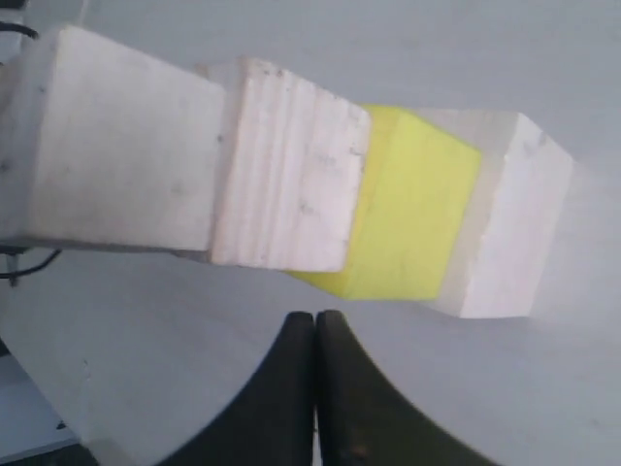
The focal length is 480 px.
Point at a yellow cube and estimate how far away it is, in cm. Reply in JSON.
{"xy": [421, 170], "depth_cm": 15.7}
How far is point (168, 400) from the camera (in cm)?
42.2
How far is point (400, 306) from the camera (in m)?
0.284
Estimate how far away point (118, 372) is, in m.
0.486
